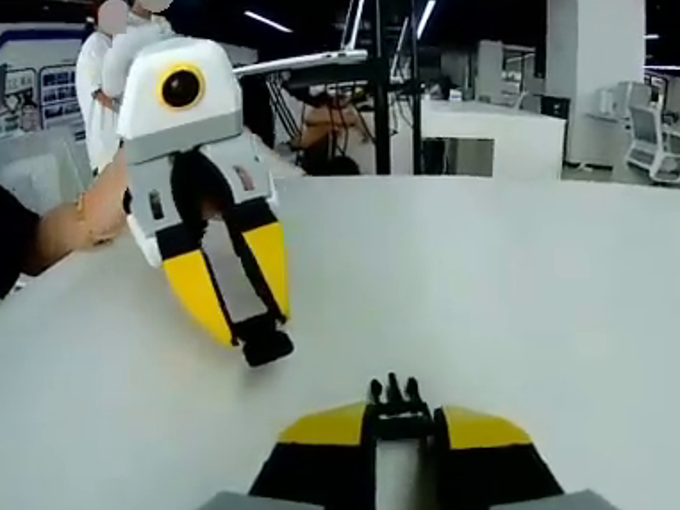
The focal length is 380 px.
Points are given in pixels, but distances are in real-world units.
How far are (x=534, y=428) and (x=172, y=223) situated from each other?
0.19 meters

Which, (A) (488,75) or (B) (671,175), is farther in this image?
(A) (488,75)

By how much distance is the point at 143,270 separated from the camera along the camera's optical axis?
0.895 feet

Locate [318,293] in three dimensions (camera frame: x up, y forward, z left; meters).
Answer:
(-0.023, 0.228, 0.013)

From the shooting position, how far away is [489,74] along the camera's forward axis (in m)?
4.58

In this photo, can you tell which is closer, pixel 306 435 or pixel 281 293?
pixel 306 435

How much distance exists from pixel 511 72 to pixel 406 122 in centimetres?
388.1

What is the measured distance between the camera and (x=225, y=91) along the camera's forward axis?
0.660ft

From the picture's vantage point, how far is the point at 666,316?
0.16m

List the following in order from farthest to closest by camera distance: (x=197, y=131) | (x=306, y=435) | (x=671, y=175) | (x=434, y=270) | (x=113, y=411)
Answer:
(x=671, y=175) → (x=434, y=270) → (x=197, y=131) → (x=113, y=411) → (x=306, y=435)

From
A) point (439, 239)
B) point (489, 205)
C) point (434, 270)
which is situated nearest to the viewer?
point (434, 270)

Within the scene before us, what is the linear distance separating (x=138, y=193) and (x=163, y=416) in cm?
12.1

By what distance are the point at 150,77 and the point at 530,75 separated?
5.59 meters

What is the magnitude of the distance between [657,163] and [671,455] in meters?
3.08

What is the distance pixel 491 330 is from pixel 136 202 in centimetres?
20.4

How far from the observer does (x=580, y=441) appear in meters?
0.11

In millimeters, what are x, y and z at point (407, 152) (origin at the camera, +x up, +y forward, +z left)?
(486, 1724, -312)

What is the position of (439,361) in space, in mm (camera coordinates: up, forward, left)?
(-49, 163, -44)

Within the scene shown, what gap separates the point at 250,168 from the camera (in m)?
0.22

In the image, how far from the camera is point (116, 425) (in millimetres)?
133

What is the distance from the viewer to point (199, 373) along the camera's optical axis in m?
0.17

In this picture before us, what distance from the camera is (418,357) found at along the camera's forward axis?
16.7 centimetres

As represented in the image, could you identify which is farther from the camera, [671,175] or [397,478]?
[671,175]
